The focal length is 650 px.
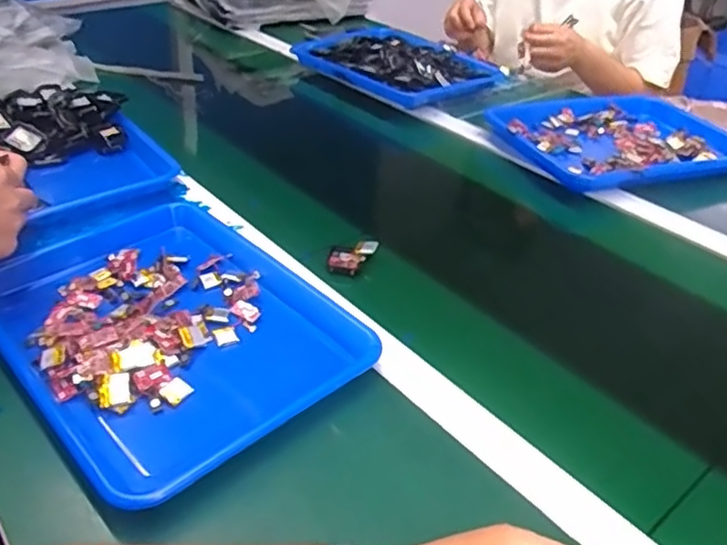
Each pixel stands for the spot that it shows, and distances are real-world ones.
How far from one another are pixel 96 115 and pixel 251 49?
22.08 inches

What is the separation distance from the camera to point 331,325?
56.0 centimetres

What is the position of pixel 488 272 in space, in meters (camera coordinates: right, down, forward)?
(0.300, 0.001, 1.574)

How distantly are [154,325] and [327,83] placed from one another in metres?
0.697

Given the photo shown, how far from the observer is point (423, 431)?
50.0cm

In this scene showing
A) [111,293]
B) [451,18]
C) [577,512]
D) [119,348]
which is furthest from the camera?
[451,18]

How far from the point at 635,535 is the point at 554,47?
0.846 meters

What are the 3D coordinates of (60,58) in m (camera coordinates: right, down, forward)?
(-0.472, -0.333, 0.998)

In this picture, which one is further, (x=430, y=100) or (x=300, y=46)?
(x=300, y=46)

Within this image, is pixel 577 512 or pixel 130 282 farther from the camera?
pixel 130 282

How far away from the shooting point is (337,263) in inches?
26.10

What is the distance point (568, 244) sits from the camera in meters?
1.466

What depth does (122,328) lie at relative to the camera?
0.545 m

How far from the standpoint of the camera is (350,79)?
3.509ft

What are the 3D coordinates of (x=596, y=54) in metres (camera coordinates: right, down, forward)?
(0.384, -0.361, 1.086)

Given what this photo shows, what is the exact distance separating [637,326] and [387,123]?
0.830 metres

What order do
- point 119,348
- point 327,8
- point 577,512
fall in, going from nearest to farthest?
1. point 577,512
2. point 119,348
3. point 327,8

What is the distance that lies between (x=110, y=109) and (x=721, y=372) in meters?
1.335

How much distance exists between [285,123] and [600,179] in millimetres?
847

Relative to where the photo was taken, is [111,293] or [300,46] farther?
[300,46]

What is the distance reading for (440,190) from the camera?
1.481m

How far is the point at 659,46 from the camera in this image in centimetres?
116.0

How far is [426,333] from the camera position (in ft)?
2.142
